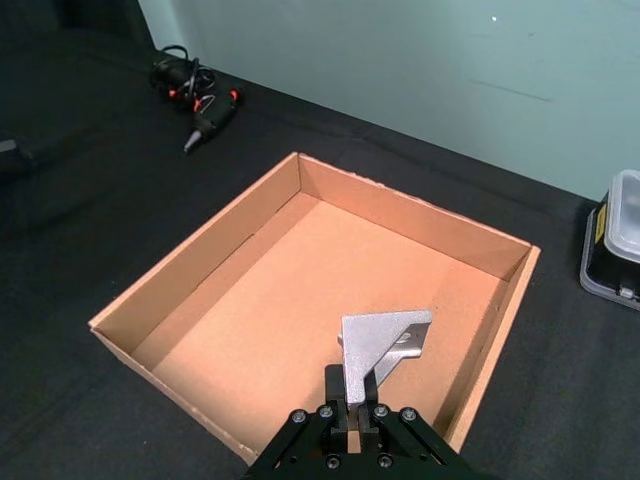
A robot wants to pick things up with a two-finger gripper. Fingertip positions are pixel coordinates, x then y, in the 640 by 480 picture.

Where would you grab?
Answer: [[451, 323], [537, 357]]

